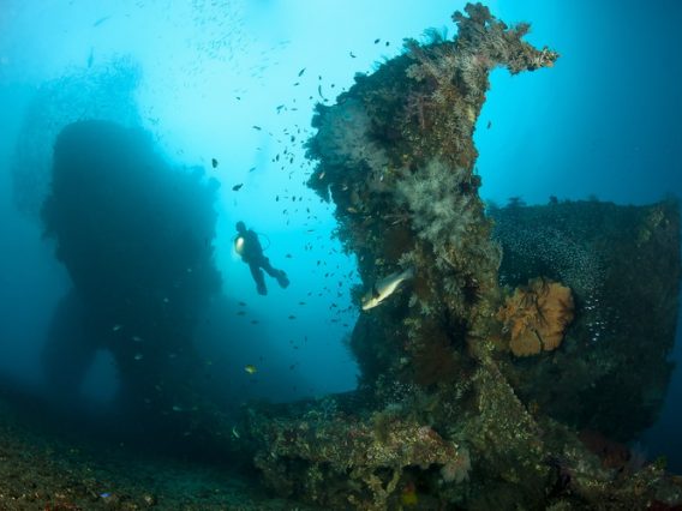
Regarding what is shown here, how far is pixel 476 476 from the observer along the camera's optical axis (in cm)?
495

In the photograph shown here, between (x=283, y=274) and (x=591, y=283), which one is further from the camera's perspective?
(x=283, y=274)

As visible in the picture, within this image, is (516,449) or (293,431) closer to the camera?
(516,449)

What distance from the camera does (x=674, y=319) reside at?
873 centimetres

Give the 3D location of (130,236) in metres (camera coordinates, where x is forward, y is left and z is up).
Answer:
(17.28, 8.66, 0.77)

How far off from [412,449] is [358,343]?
3.59 meters

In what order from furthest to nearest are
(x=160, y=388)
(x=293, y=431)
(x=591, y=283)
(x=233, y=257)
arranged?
1. (x=233, y=257)
2. (x=160, y=388)
3. (x=591, y=283)
4. (x=293, y=431)

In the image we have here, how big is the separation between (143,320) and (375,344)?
1319 centimetres

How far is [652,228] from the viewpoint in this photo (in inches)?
337

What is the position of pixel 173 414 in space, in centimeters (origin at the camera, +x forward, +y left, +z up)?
(1417, 565, -537)

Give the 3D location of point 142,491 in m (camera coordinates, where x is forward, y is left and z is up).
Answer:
(4.79, 2.26, -2.69)

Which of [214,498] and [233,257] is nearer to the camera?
[214,498]

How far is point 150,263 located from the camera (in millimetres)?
17426

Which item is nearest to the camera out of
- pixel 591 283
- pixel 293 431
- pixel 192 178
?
pixel 293 431

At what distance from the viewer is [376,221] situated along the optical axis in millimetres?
5912

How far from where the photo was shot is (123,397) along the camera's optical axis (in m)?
16.5

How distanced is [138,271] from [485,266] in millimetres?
15460

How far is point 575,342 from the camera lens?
7.78 metres

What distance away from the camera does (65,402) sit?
18.1m

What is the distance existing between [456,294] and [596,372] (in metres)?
4.80

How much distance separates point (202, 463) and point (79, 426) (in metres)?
5.34

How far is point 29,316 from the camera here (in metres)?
44.7

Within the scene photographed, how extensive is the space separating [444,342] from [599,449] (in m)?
3.24
